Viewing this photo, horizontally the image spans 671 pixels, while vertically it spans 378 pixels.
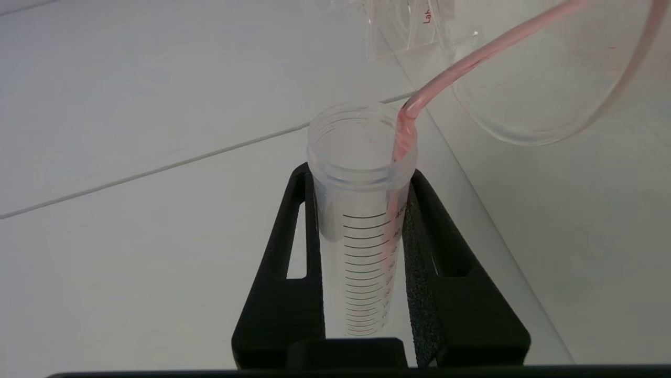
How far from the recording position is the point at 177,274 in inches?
12.82

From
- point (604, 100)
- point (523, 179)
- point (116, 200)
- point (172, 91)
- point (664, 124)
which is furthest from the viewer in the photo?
point (172, 91)

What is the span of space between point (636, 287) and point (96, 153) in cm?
50.6

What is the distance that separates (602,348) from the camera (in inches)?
9.92

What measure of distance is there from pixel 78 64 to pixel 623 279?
61.9 cm

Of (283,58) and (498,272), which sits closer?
(498,272)

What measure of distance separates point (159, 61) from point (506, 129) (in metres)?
0.425

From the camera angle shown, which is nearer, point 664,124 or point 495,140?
point 664,124

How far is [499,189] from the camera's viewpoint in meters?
0.325

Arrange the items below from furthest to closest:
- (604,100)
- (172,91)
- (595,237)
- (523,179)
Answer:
(172,91), (523,179), (595,237), (604,100)

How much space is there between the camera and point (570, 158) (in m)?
0.228

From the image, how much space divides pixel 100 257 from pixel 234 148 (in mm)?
173

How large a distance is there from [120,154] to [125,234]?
0.330ft

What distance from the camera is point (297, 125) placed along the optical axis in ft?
1.289

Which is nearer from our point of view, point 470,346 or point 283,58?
point 470,346

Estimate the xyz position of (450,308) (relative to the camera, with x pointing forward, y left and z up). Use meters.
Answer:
(0.071, -0.025, -0.026)

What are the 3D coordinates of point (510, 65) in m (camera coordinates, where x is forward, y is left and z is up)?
(0.260, -0.138, 0.094)

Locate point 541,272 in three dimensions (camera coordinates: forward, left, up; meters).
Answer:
(0.289, -0.180, -0.074)

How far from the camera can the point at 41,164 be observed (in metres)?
0.385

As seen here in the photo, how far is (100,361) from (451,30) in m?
0.431

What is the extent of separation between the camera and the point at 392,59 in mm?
427

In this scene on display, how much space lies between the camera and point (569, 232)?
249 millimetres

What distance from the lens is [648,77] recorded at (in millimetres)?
165
